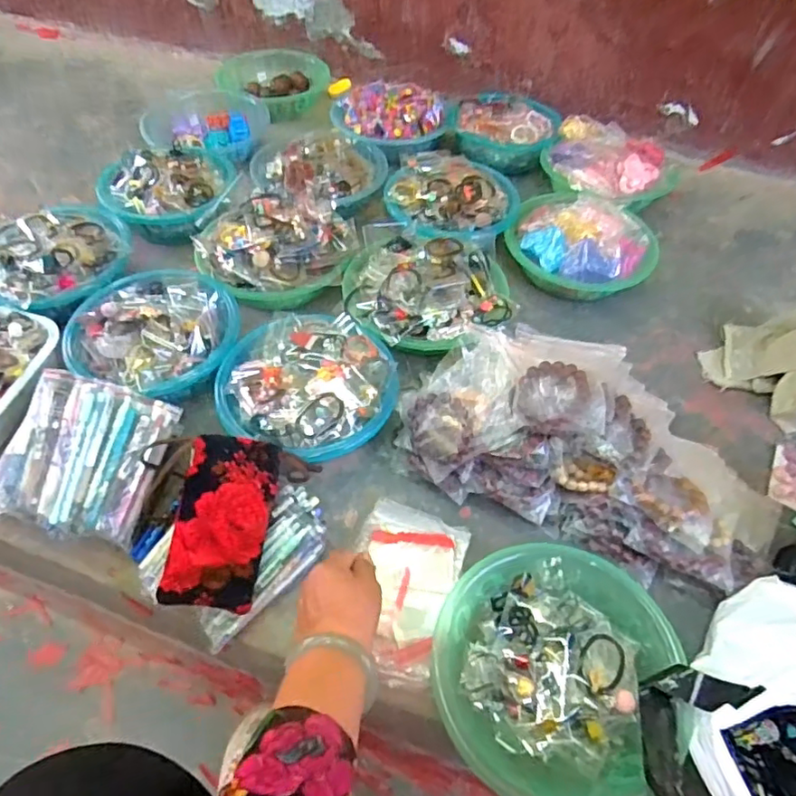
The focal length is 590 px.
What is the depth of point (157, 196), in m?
0.962
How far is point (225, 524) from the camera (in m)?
0.595
